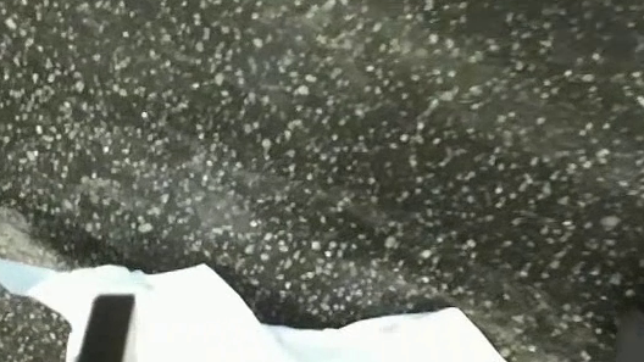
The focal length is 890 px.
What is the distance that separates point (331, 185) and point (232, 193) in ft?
0.113

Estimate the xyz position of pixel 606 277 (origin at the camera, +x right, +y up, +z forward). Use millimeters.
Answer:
(87, -30, 288)

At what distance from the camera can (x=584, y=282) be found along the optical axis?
290 millimetres

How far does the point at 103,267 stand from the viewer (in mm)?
327

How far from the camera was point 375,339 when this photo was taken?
311 millimetres

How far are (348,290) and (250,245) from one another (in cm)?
3.7

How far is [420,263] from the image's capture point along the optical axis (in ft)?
0.982

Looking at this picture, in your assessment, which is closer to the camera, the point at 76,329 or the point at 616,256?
the point at 616,256

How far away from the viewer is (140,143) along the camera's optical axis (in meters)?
0.303

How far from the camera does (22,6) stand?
292 mm

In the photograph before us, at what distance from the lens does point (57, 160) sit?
12.32 inches

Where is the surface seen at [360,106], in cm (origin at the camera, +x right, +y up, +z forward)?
(1.1, 2.3, 28.3)

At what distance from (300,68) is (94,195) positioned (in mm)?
92

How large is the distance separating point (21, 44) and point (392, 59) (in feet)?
0.413

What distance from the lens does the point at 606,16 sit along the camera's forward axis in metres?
0.258

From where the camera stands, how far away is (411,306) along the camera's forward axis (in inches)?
12.06

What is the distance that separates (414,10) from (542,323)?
0.110m

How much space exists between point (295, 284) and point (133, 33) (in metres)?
0.102

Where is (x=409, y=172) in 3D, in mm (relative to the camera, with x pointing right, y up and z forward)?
(27, 3, 288)

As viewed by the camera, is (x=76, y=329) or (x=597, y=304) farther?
(x=76, y=329)
